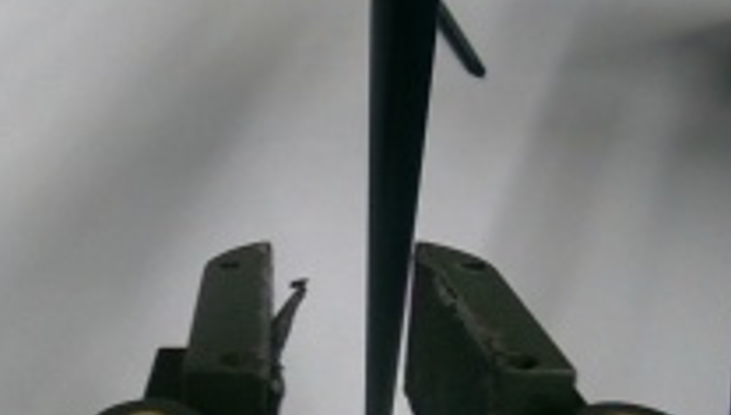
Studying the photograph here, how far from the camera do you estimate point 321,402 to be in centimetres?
19.5

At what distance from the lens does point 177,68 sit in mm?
255

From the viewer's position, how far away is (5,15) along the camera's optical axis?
0.253 meters

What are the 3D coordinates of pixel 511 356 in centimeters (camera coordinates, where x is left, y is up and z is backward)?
(-1.5, -1.5, -8.0)

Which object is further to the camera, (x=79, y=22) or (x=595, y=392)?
(x=79, y=22)

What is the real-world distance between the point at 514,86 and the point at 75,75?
15.3cm

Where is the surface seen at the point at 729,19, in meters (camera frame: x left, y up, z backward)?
(-0.147, 0.076, -0.335)

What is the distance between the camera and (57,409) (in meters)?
0.178

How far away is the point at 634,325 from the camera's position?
0.758 feet

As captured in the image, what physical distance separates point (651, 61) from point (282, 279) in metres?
0.178

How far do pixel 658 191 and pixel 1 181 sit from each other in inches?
8.24

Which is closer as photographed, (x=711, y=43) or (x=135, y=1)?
(x=135, y=1)

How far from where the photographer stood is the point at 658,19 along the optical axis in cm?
32.5

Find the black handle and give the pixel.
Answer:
[402,156]

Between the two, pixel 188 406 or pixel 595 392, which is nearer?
pixel 188 406

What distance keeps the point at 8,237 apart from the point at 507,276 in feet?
0.475

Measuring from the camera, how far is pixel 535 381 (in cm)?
7.7

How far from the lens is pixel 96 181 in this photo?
0.725 ft
